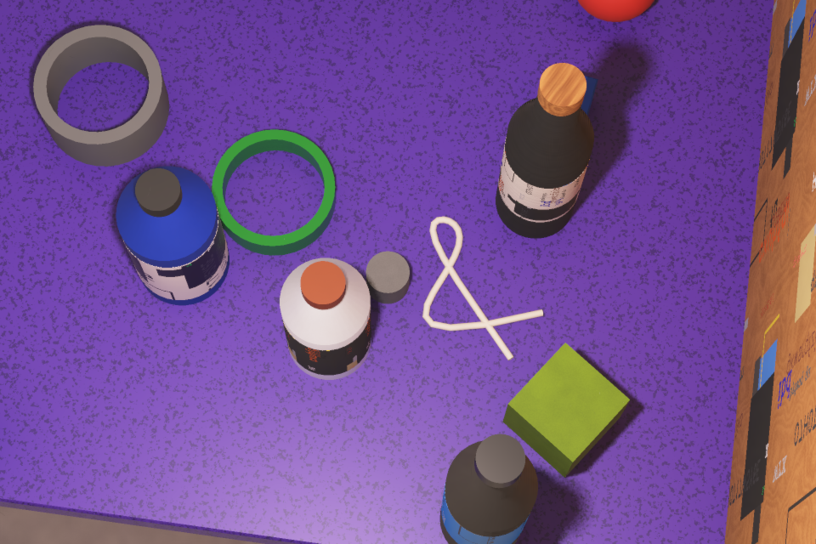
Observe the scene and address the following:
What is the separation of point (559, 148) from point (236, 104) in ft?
0.987

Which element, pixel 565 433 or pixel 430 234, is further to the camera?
pixel 430 234

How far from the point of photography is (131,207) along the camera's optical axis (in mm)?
1256

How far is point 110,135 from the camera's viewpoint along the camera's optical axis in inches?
53.62

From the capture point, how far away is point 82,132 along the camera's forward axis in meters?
1.363

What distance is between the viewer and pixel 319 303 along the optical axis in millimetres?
1222

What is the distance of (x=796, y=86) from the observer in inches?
50.91

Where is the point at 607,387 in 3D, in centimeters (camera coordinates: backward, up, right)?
(-129.9, -8.1, 14.0)

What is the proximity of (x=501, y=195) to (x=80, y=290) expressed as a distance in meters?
0.321

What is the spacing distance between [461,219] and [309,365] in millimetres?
168

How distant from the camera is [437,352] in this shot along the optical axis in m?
1.368

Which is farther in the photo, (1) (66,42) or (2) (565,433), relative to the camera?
(1) (66,42)

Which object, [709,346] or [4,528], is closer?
[709,346]

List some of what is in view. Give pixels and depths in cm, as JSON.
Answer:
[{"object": "bottle", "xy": [173, 235], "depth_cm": 125.3}]

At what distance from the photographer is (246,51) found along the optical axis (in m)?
1.434

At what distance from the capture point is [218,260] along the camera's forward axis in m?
1.330

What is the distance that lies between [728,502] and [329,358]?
30.8 centimetres

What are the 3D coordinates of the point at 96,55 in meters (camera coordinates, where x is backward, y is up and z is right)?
(-1.416, 0.165, -0.238)
